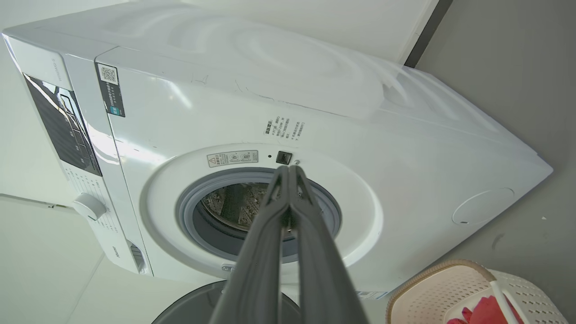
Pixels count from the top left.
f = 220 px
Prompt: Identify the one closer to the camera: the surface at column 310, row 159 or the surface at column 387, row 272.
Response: The surface at column 310, row 159 is closer.

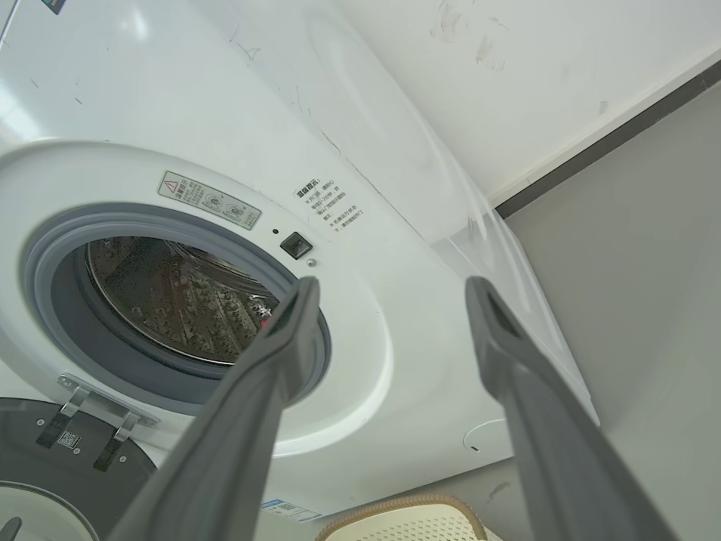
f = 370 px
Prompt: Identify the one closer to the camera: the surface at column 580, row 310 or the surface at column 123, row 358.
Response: The surface at column 123, row 358 is closer.

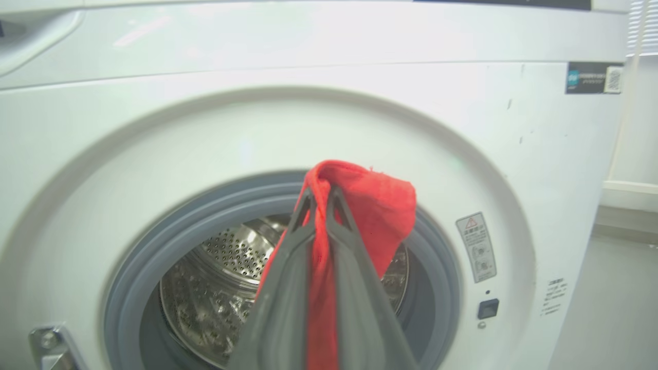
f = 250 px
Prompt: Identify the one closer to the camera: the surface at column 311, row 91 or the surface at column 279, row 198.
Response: The surface at column 311, row 91 is closer.

